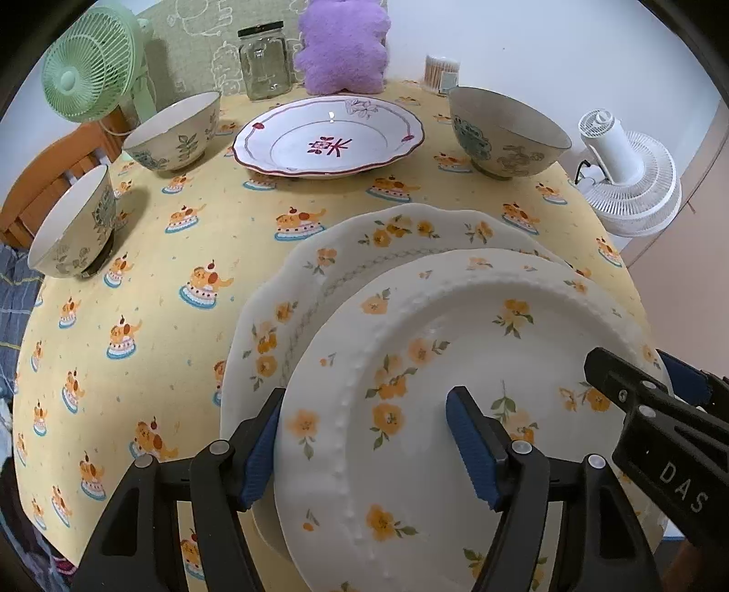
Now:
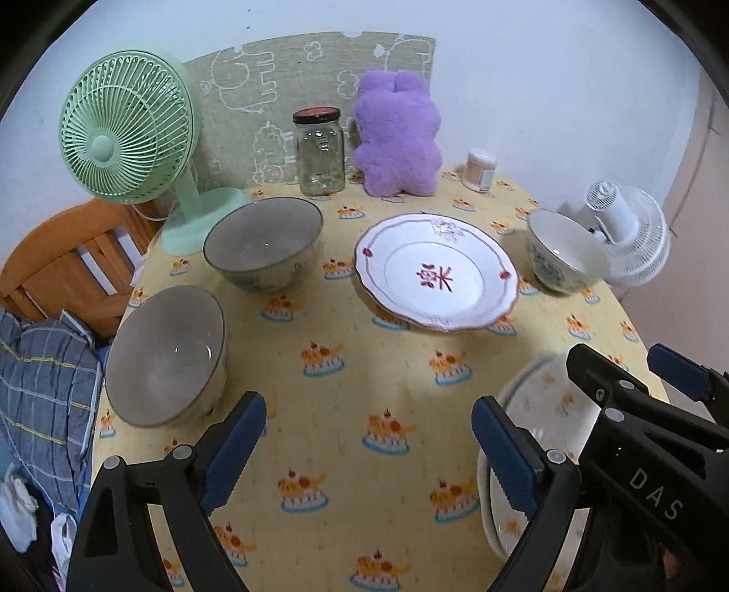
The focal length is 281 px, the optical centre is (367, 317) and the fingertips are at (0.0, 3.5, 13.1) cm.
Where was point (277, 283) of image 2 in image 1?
[169, 156]
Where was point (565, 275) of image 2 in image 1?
[489, 137]
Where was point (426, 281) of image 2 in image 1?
[315, 149]
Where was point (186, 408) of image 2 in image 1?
[51, 247]
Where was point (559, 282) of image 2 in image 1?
[483, 149]
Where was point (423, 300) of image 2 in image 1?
[301, 163]
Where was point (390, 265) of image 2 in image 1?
[284, 139]
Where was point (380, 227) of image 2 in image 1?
[284, 107]
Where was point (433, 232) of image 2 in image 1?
[345, 111]
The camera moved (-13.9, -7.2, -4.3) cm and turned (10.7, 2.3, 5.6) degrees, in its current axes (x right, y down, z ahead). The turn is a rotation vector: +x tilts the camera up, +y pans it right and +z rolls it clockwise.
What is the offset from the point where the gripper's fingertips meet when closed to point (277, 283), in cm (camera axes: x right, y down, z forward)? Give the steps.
Match in image 1: (169, 156)
Lens distortion: too large to triangulate
Depth: about 25.2 cm
Right of the camera: about -8.4 cm
Down from the camera: about -3.3 cm
From the fingertips = (right, down, depth) - fingertips = (-8.4, -3.3, 25.2) - (0.0, 3.5, 13.1) = (-8.4, -6.8, 12.1) cm
Would the fingertips close on that exact spot? no
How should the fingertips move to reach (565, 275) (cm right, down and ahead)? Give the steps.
Match in image 1: (489, 137)
Lens distortion: too large to triangulate
Depth: about 24.6 cm
Right of the camera: about 21.5 cm
Down from the camera: about -4.6 cm
From the fingertips = (right, down, depth) - fingertips = (21.5, -4.6, 24.6) - (0.0, 3.5, 13.1) = (21.5, -8.1, 11.5) cm
Would the fingertips close on that exact spot? no
